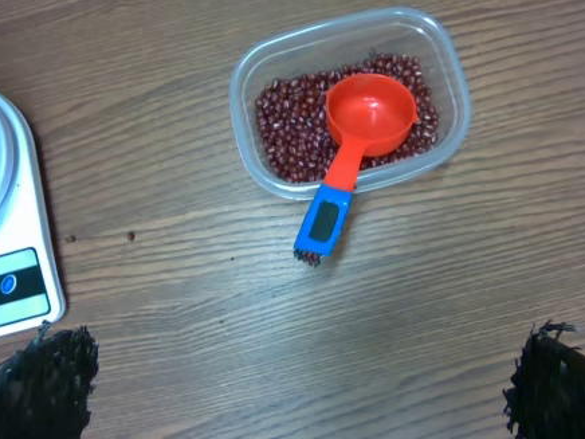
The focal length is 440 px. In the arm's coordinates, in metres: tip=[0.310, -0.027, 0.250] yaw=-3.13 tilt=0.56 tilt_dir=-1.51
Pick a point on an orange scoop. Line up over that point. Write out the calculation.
Orange scoop: at (372, 116)
Where the gripper would land: (321, 281)
Gap right in the image ≈ 0.038 m
Gap up in the image ≈ 0.127 m
Image right, in the arm's axes = (cos(yaw), sin(yaw)) = (cos(-3.13), sin(-3.13)) = (-1.000, -0.012)
Image up, in the arm's axes = (-sin(yaw), cos(yaw)) = (0.012, -1.000)
Move = gap right * image right + gap up * image up = 0.038 * (-1.000, -0.012) + 0.127 * (0.012, -1.000) = (-0.036, -0.127) m
Goal = tip + move = (0.310, -0.027) + (-0.036, -0.127) = (0.274, -0.154) m
Distance to move = sqrt((-0.036)^2 + (-0.127)^2) = 0.132 m
Lined up before moving (within 0.02 m)? 0.132 >= 0.02, so no
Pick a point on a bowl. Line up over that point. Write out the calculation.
Bowl: at (330, 43)
Where the gripper would land: (321, 281)
Gap right in the image ≈ 0.007 m
Gap up in the image ≈ 0.175 m
Image right, in the arm's axes = (cos(yaw), sin(yaw)) = (cos(-3.13), sin(-3.13)) = (-1.000, -0.012)
Image up, in the arm's axes = (-sin(yaw), cos(yaw)) = (0.012, -1.000)
Move = gap right * image right + gap up * image up = 0.007 * (-1.000, -0.012) + 0.175 * (0.012, -1.000) = (-0.005, -0.175) m
Goal = tip + move = (0.310, -0.027) + (-0.005, -0.175) = (0.305, -0.202) m
Distance to move = sqrt((-0.005)^2 + (-0.175)^2) = 0.175 m
Lined up before moving (within 0.02 m)? 0.175 >= 0.02, so no
